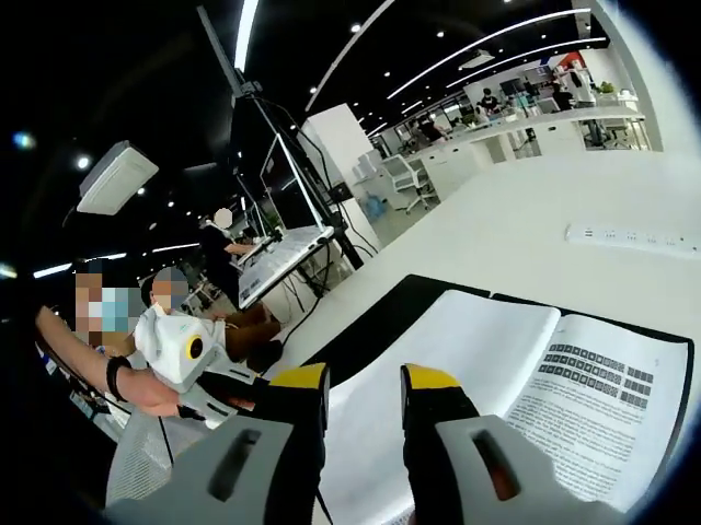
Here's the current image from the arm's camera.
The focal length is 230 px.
Quick one: depth of pixel 291,159?
A) 43.2cm
B) 15.1cm
C) 8.9cm
D) 25.5cm
A) 43.2cm

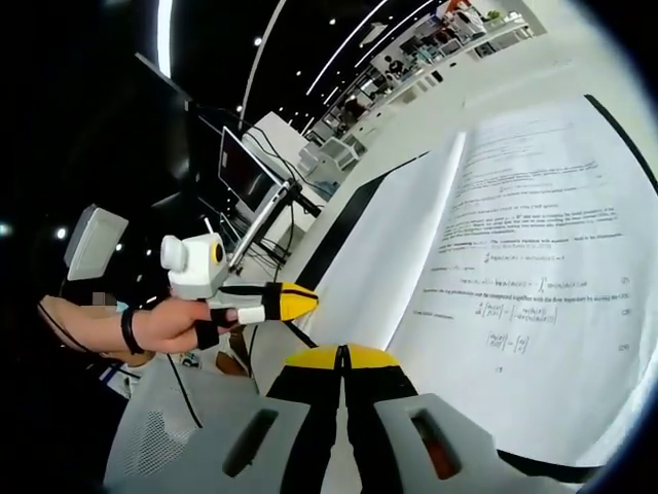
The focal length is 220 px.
Quick one: depth of pixel 336,315?
A) 20.8cm
B) 41.7cm
A) 20.8cm

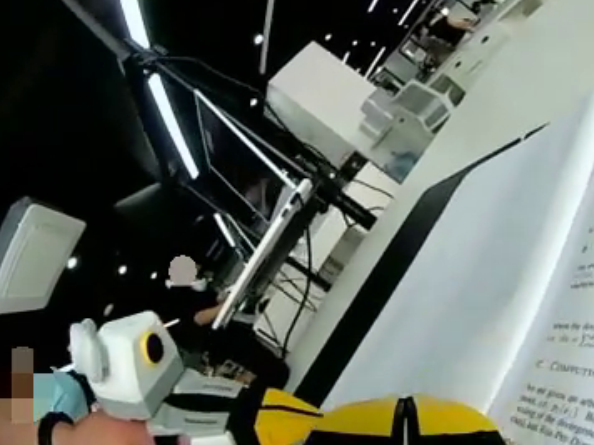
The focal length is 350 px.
Quick one: depth of pixel 476,257?
A) 10.2cm
B) 17.7cm
B) 17.7cm

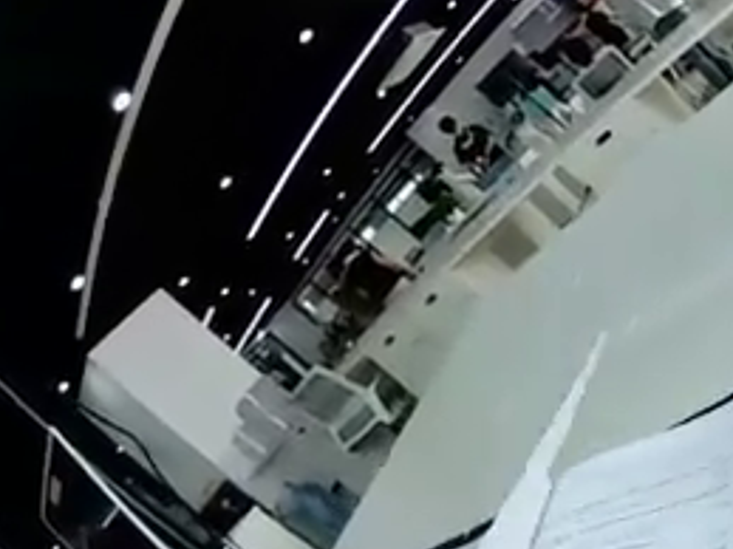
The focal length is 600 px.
Quick one: depth of pixel 120,335?
A) 200.6cm
B) 481.7cm
C) 310.8cm
D) 746.4cm
B) 481.7cm

